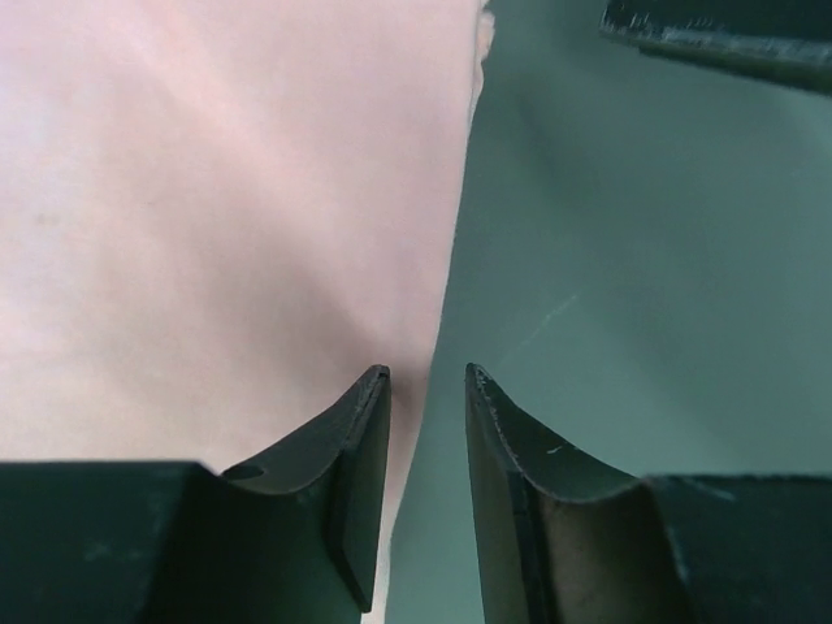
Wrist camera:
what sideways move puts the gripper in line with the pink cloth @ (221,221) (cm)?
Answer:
left: 6.0 centimeters
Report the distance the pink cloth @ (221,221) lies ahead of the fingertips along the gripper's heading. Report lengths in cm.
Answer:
3.3 centimeters
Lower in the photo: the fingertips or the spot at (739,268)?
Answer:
the fingertips
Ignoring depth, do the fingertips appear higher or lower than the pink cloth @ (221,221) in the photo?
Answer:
lower
